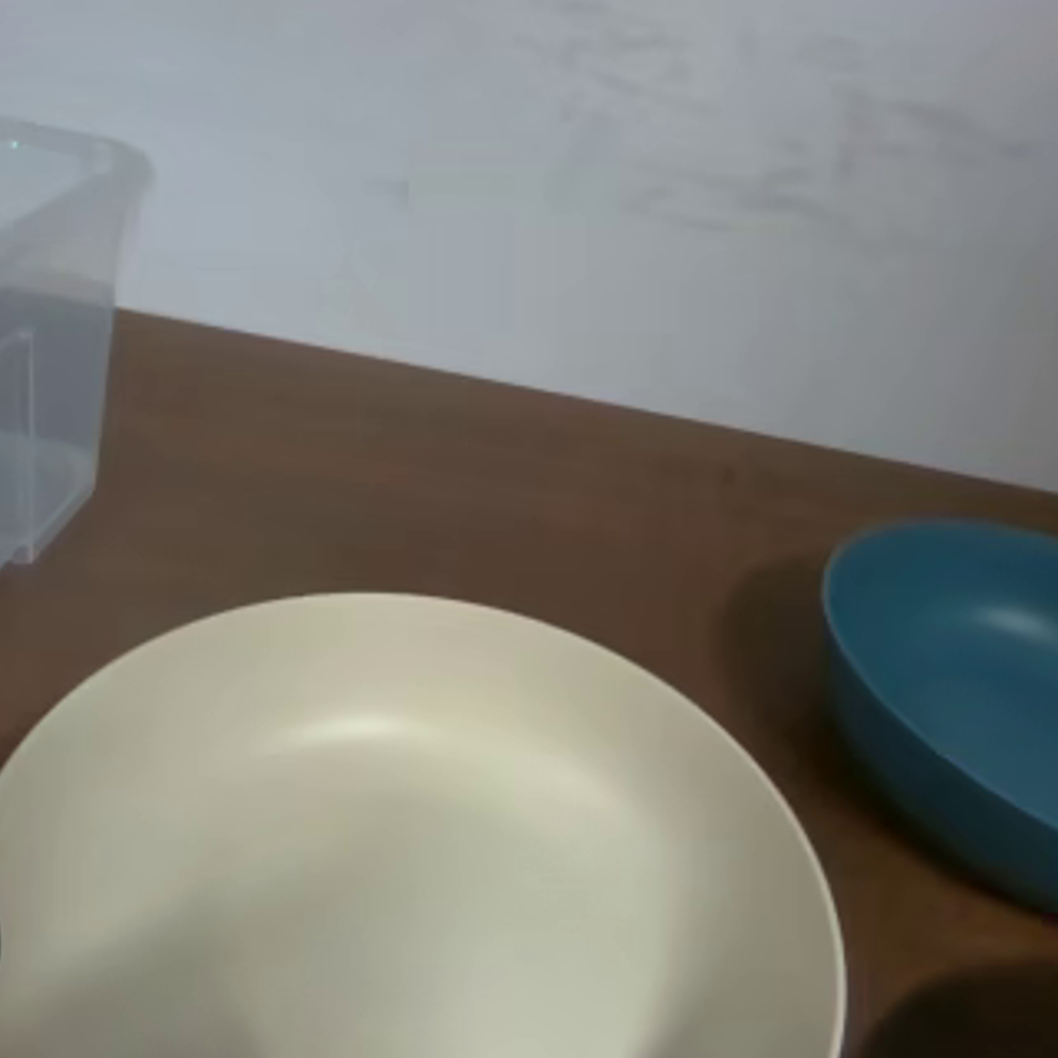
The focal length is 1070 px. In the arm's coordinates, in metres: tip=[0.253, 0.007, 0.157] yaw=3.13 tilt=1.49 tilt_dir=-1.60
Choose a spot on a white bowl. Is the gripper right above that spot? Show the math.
White bowl: pixel (400, 865)
Where the gripper would land: below the picture
Offset right in the picture ≈ 0.000 m
Offset up in the picture ≈ 0.151 m
Picture right, in the arm's axes = (cos(yaw), sin(yaw)) = (cos(3.13), sin(3.13)) = (-1.000, 0.012)
Picture up, in the arm's axes = (-sin(yaw), cos(yaw)) = (-0.012, -1.000)
Move = offset right × picture right + offset up × picture up = 0.000 × (-1.000, 0.012) + 0.151 × (-0.012, -1.000) = (-0.002, -0.151) m
New position = tip + move = (0.253, 0.007) + (-0.002, -0.151) = (0.251, -0.144) m
Distance to move = √((-0.002)² + (-0.151)²) = 0.151 m
Lined up (within 0.02 m)? 0.151 ≥ 0.02, so no
